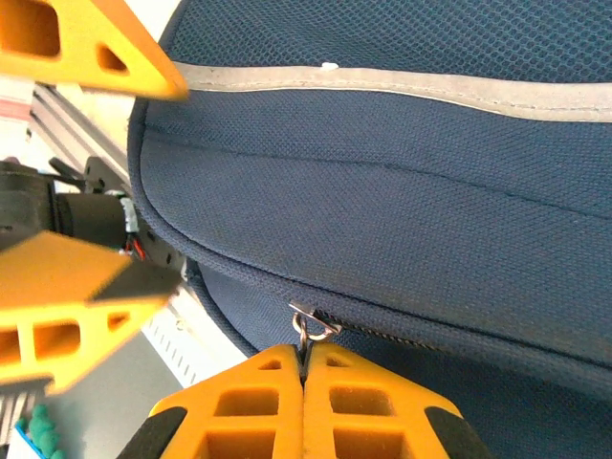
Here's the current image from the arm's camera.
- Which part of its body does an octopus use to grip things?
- An octopus grips things with the suckers on its arms.
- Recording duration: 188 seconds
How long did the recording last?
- 188 seconds
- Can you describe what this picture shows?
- Orange gripper fingers are holding a small metal zip pull on a navy fabric item, with some equipment blurred in the background.
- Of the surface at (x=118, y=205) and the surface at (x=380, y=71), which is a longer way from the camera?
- I think the surface at (x=118, y=205).
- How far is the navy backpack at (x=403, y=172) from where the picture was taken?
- About 10 cm.
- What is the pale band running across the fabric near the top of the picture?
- It is a light grey strip sewn onto the fabric.
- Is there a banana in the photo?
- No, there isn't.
